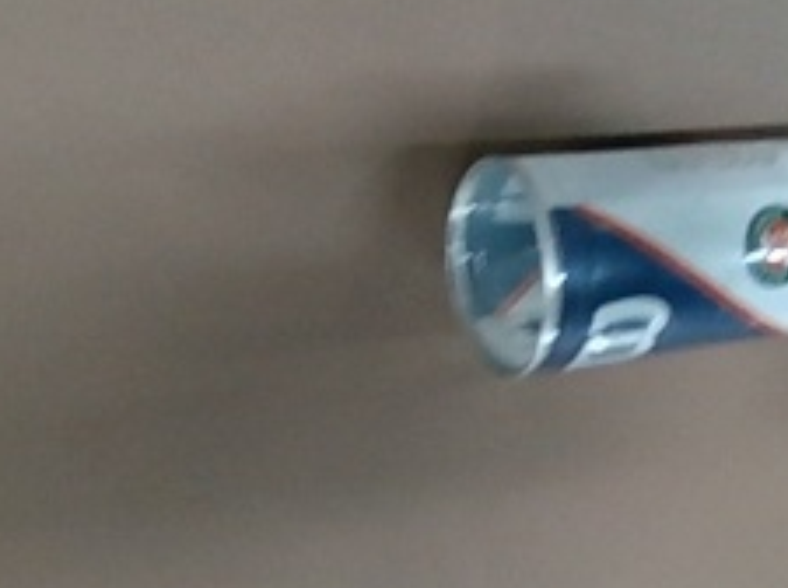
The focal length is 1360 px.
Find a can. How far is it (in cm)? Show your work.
Pixel: (590, 257)
Edges: (716, 145), (729, 337)
Apparent size = sqrt((729 - 716)**2 + (337 - 145)**2) = 192 px
Physical size ~ 6.7 cm
Distance = focal length * physical size / apparent size = 1360 * 6.7 / 192 = 47.5 cm
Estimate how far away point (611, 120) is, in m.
0.507
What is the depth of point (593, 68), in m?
0.494
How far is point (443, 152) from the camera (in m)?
0.483
